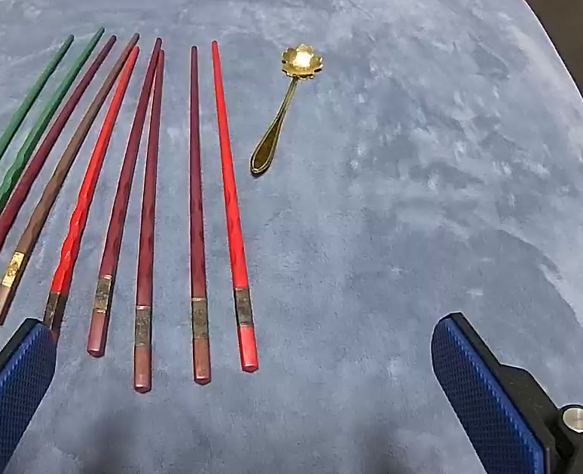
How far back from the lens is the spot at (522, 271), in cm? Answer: 24.4 cm
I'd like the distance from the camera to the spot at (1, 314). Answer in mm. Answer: 195 mm
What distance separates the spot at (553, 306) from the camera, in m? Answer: 0.235 m
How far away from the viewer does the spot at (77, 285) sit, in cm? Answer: 21.2 cm
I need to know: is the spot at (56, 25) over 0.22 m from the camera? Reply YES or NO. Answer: YES
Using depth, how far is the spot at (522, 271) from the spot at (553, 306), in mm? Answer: 28 mm
